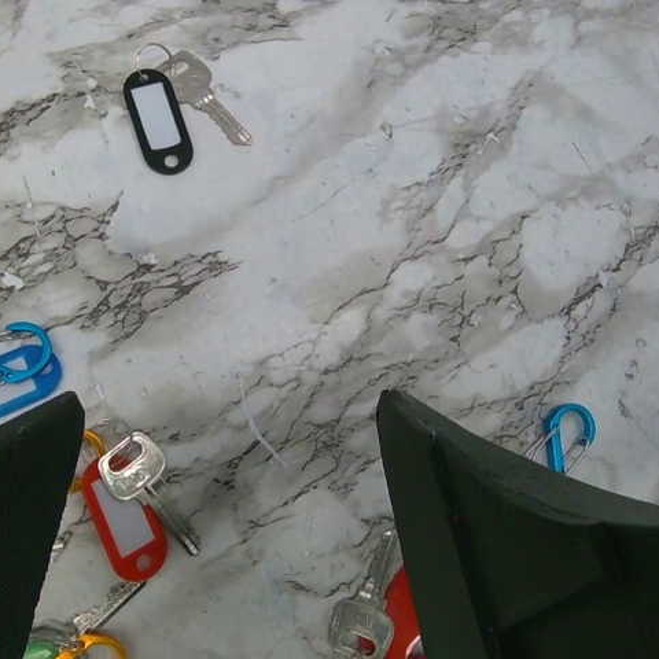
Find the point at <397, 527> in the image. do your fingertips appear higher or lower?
higher
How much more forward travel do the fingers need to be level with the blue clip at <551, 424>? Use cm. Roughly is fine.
about 4 cm
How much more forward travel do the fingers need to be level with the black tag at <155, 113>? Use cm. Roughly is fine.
about 15 cm
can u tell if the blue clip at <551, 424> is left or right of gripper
right
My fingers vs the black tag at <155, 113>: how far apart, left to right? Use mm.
36 mm to the left
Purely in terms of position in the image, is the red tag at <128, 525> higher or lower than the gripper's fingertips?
lower
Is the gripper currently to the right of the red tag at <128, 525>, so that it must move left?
yep
